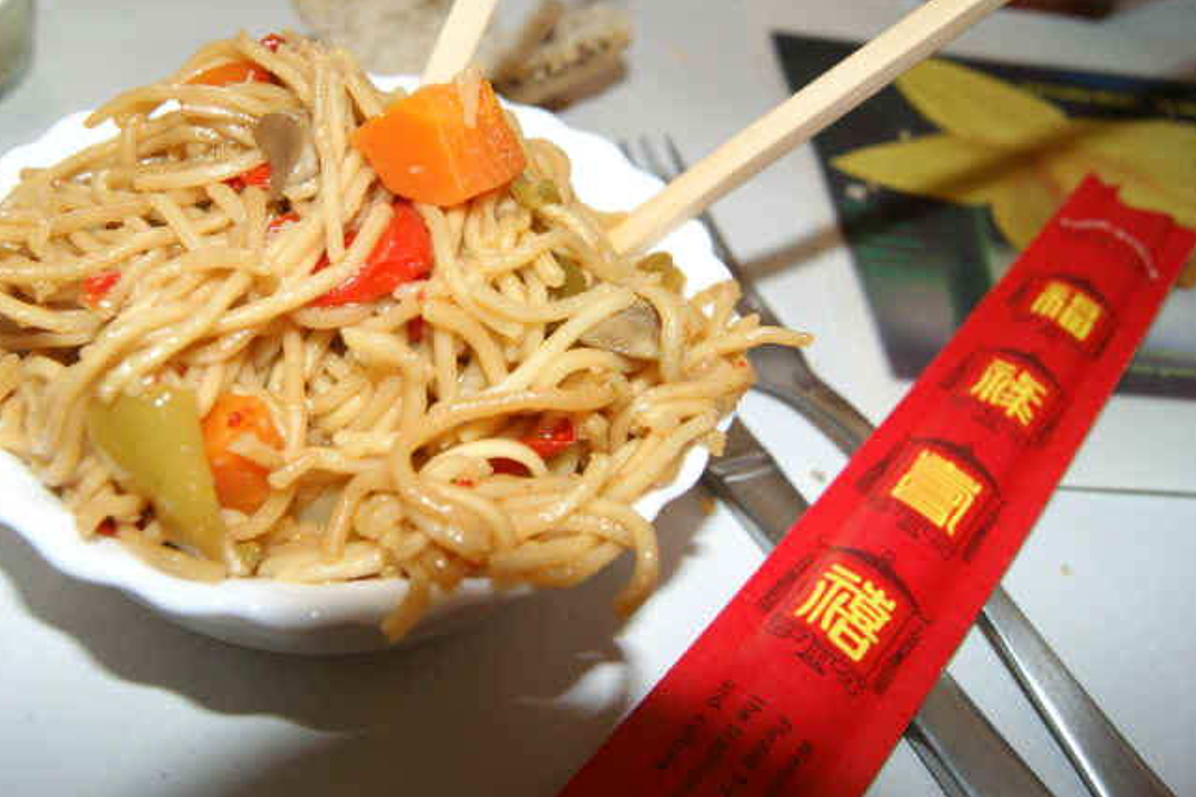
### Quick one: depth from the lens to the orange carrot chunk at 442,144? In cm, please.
Looks like 17.6 centimeters.

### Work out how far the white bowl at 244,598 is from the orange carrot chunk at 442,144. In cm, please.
6.9 centimeters

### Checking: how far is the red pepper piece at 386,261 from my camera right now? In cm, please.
I'd say 17.9 centimeters.

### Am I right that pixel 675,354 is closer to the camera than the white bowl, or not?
No

